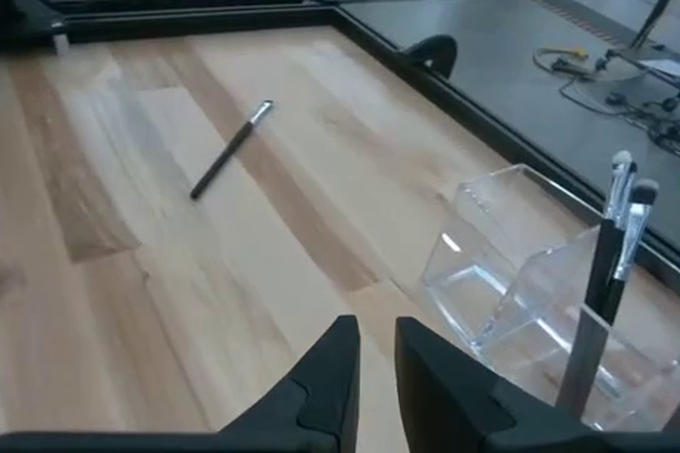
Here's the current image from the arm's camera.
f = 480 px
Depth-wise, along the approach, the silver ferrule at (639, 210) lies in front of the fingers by 5.0 inches.
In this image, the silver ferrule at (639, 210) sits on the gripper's right.
